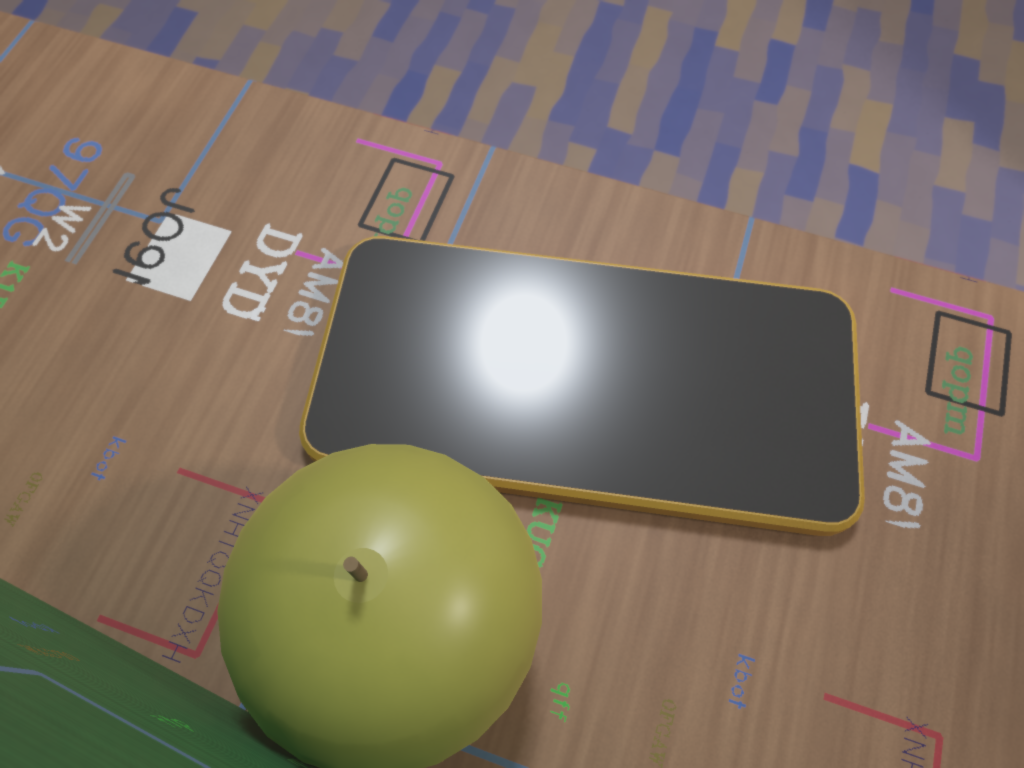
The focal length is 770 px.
Along the viewing direction, how far away is the surface at [224, 495]? Tell me briefly.

Roughly 8.3 inches.

Find the depth of the phone at [598, 382]. Tell me briefly.

The camera is 8.5 inches from the phone at [598, 382].

How far off is the surface at [429, 13] from whoever took this picture? Tell me briefly.

It's about 59.9 inches away.

